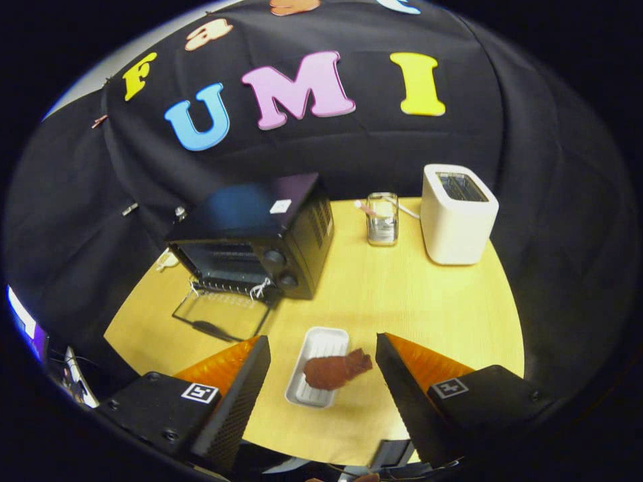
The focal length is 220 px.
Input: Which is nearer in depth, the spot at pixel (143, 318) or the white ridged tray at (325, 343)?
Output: white ridged tray at (325, 343)
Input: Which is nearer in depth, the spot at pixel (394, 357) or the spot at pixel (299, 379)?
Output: spot at pixel (394, 357)
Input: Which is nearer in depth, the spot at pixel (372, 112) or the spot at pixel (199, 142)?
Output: spot at pixel (372, 112)
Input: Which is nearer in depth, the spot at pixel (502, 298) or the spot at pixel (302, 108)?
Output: spot at pixel (502, 298)
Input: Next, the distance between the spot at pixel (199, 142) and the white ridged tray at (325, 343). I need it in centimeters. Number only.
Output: 94.1
